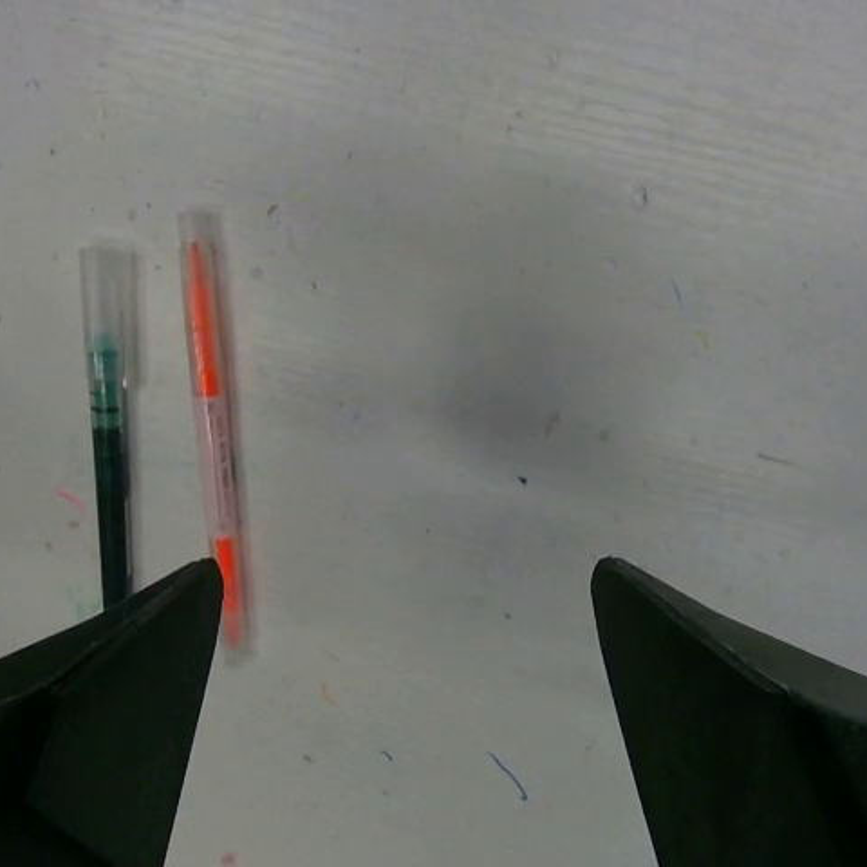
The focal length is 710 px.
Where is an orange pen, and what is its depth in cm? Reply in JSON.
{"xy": [199, 270], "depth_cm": 21.3}
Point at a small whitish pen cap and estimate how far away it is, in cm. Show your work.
Location: (111, 270)
Opposite edges: (109, 246), (109, 347)
Apparent size = 347 − 246 = 101 px
Physical size ≈ 3.1 cm
Depth = focal length × physical size ÷ apparent size = 710 × 3.1 ÷ 101 = 21.8 cm
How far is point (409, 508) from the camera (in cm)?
22.7
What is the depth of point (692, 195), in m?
0.183
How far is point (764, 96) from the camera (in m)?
0.173
